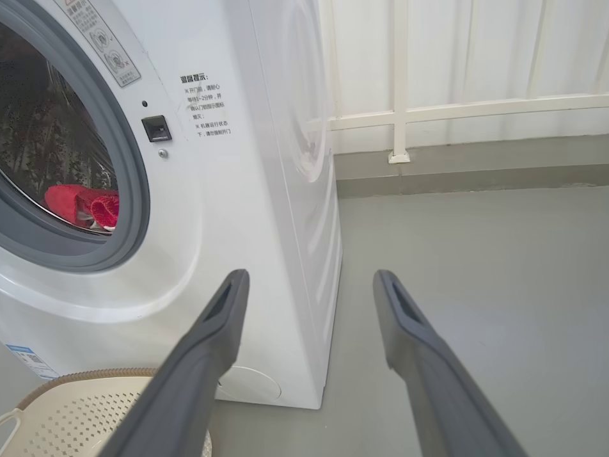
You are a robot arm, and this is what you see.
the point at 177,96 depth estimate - 22.6 centimeters
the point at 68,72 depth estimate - 24.4 centimeters
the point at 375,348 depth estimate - 53.8 centimeters
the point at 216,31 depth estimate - 19.9 centimeters
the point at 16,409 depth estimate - 39.8 centimeters
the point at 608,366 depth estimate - 44.4 centimeters
